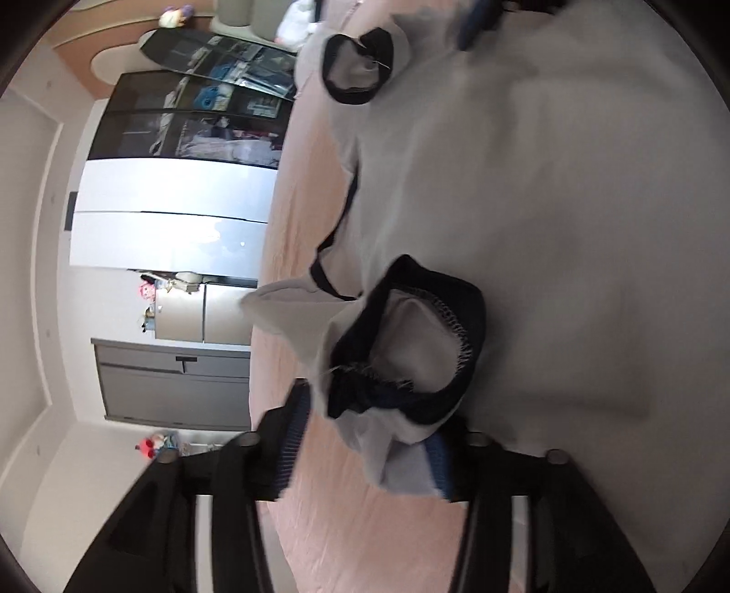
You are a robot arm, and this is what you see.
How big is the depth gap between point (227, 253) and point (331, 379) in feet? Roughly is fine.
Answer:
5 feet.
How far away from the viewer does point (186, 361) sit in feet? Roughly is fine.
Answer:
7 feet.
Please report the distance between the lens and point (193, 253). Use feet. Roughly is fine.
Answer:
5 feet.
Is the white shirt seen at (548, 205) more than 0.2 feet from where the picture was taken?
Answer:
Yes.
